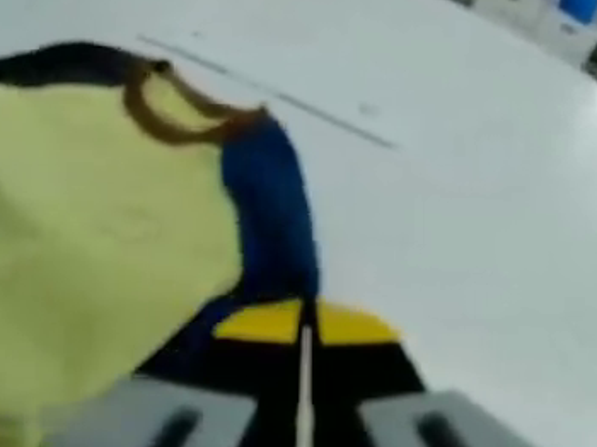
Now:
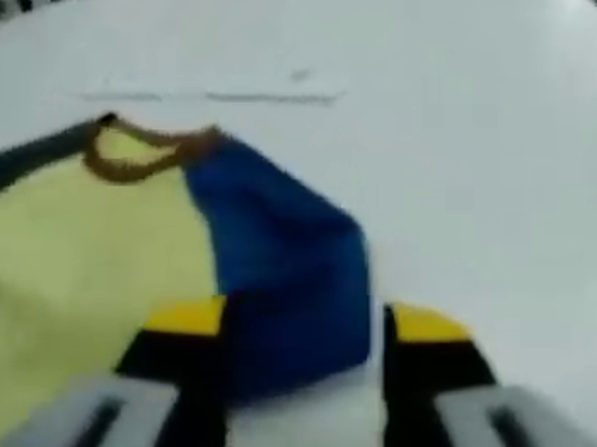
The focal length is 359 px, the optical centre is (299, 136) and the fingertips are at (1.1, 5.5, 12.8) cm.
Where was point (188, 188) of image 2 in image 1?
[220, 168]
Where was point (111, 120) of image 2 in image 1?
[164, 68]
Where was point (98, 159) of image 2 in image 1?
[140, 103]
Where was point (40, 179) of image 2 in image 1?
[73, 97]
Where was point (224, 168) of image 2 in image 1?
[260, 157]
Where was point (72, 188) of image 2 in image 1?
[105, 123]
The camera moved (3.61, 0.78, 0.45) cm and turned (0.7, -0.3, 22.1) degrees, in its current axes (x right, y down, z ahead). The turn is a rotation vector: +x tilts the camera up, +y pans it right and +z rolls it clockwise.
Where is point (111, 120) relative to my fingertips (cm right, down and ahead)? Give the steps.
In image 1: (164, 68)
Lens distortion: too large to triangulate
Depth ~ 30.2 cm
Right of the camera ~ -17.5 cm
Down from the camera ~ -1.5 cm
From the fingertips = (right, down, depth) - fingertips = (-17.5, -1.5, 30.2) - (1.1, 5.5, 12.8) = (-18.6, -7.0, 17.4) cm
Between the fingers? no
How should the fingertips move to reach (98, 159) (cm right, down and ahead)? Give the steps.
In image 1: (140, 103)
Lens distortion: too large to triangulate
Depth ~ 25.9 cm
Right of the camera ~ -16.4 cm
Down from the camera ~ 1.9 cm
From the fingertips = (right, down, depth) - fingertips = (-16.4, 1.9, 25.9) - (1.1, 5.5, 12.8) = (-17.5, -3.6, 13.1) cm
Between the fingers? no
